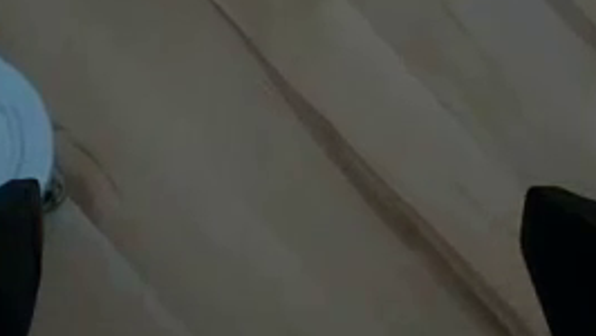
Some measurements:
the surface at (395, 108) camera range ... 30 centimetres.
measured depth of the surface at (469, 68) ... 32 centimetres.
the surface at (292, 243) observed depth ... 28 centimetres.
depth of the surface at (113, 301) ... 25 centimetres.
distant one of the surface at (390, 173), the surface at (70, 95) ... The surface at (390, 173).
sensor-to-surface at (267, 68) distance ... 29 centimetres.
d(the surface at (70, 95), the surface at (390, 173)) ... 13 centimetres.
